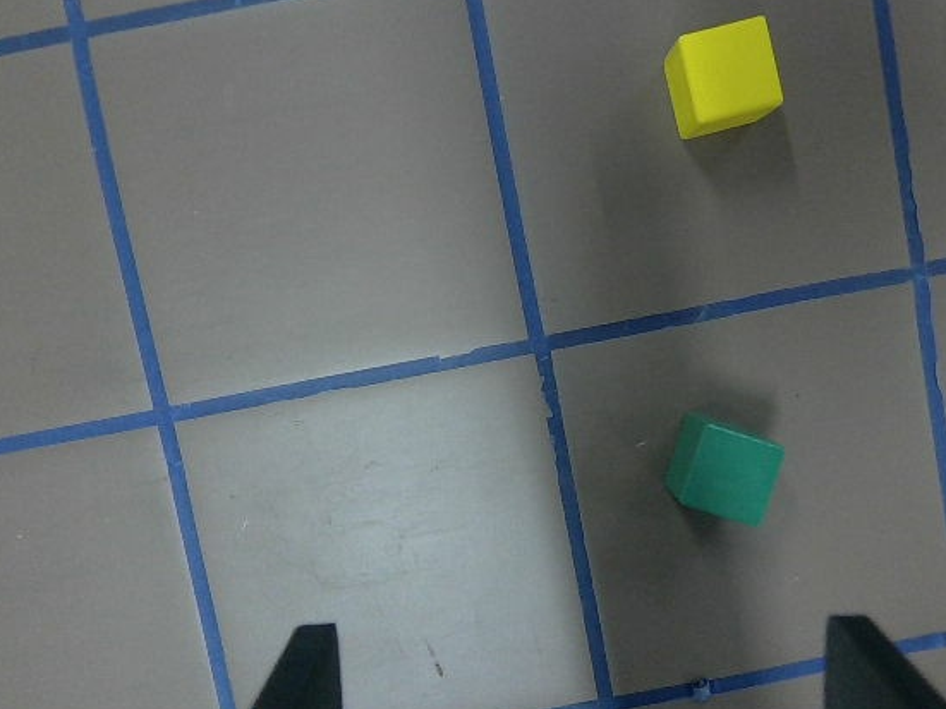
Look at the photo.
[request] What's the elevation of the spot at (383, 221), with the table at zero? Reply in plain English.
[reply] Measured up from the table, the spot at (383, 221) is at 0.000 m.
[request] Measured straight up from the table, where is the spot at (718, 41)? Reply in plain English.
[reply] Relative to the table, the height of the spot at (718, 41) is 0.049 m.
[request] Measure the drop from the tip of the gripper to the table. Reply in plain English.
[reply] The tool tip's height over the table is 0.340 m.
